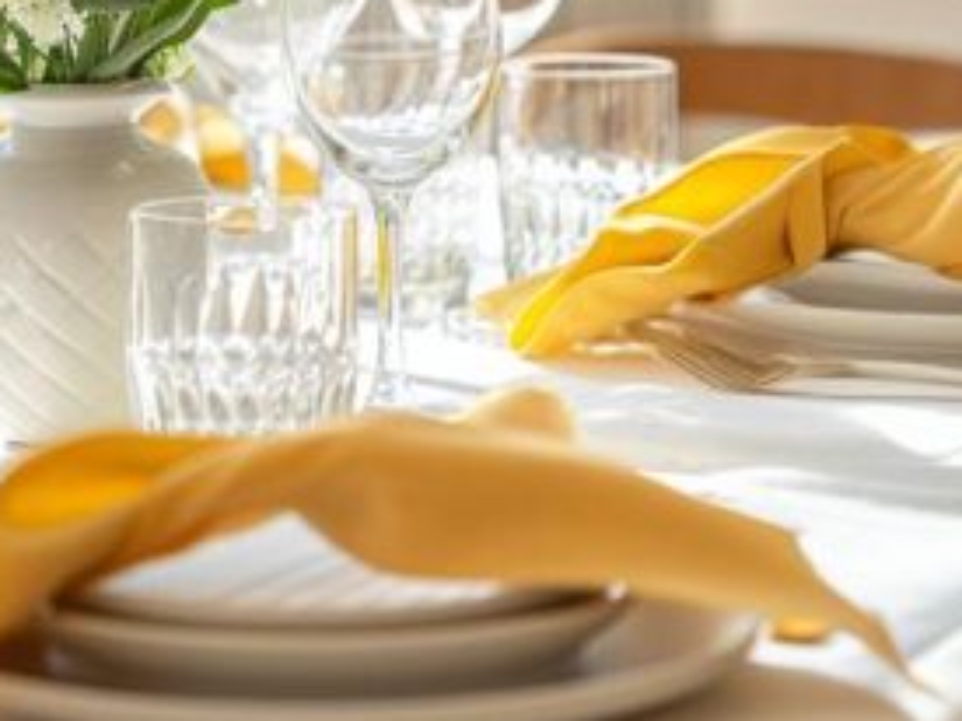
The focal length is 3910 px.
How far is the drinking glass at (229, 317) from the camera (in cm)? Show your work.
Endpoints: (242, 201), (242, 436)
Actual size ≈ 8.8 cm
Size in pixels = 436 − 201 = 235 px
Distance from the camera = focal length × actual size / size in pixels = 3910 × 8.8 / 235 = 146.4 cm
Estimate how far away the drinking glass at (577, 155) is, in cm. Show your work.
Endpoints: (546, 54), (546, 274)
Actual size ≈ 10.8 cm
Size in pixels = 274 − 54 = 220 px
Distance from the camera = focal length × actual size / size in pixels = 3910 × 10.8 / 220 = 191.9 cm
